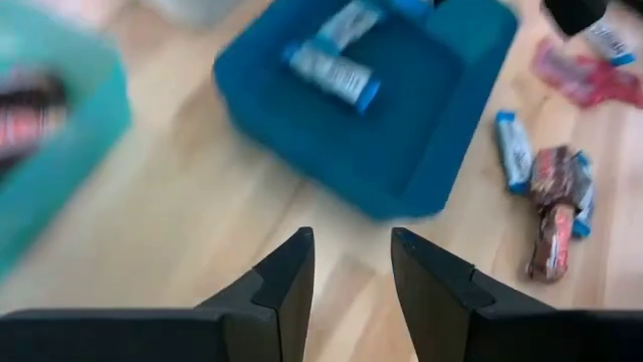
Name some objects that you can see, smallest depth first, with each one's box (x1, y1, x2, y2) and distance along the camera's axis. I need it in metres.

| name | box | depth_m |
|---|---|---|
| brown wrapped candy | [0, 106, 66, 178] | 0.204 |
| teal plastic bin | [0, 0, 131, 280] | 0.211 |
| brown wrapped candy | [0, 67, 66, 108] | 0.215 |
| brown wrapped candy | [527, 204, 575, 283] | 0.288 |
| blue and white candy bar | [282, 41, 380, 114] | 0.291 |
| brown wrapped candy | [530, 146, 574, 207] | 0.302 |
| blue plastic bin | [214, 0, 517, 219] | 0.307 |
| blue and white candy bar | [314, 0, 386, 55] | 0.323 |
| blue and white candy bar | [573, 151, 594, 238] | 0.330 |
| blue and white candy bar | [495, 111, 533, 195] | 0.333 |

